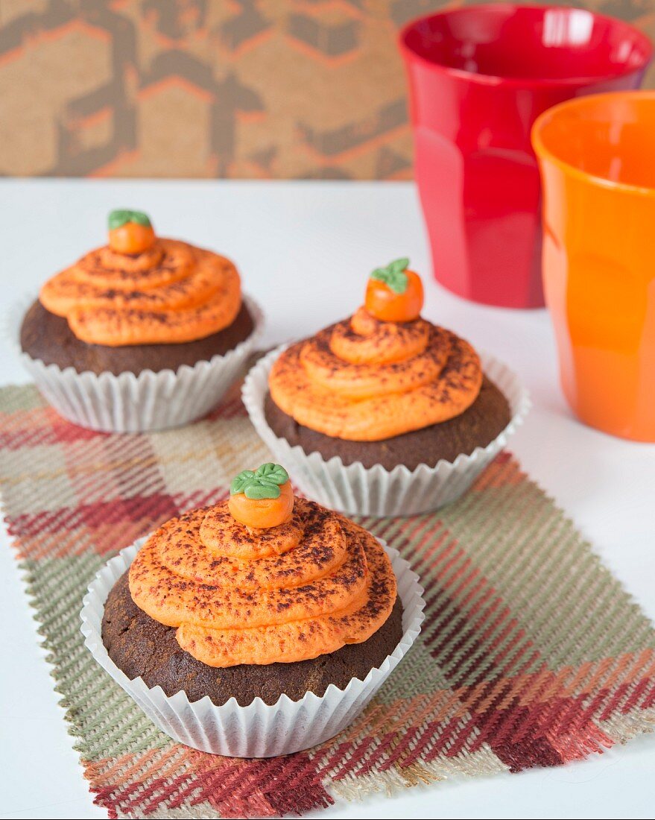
Tell me the distance from the viewpoint to the marzipan pumpkin decoration near (261,497).

15.3 in

Which of these is closer to the viewer: the white paper cupcake liner near (258,715) or the red plastic cup near (493,130)?

the white paper cupcake liner

The spot at pixel (202,232) and the chocolate cupcake near (256,619): which of them is farther from the lens?

the spot at pixel (202,232)

For this image, determine the depth of the orange frosting swirl near (264,584).

15.2 in

Roughly how far is the marzipan pumpkin decoration near (261,497) from the chocolate cupcake near (256,619) in the actual scene?

1.1 in

need distance the red plastic cup near (493,130) to the orange marzipan pumpkin near (262,508)

8.1 in

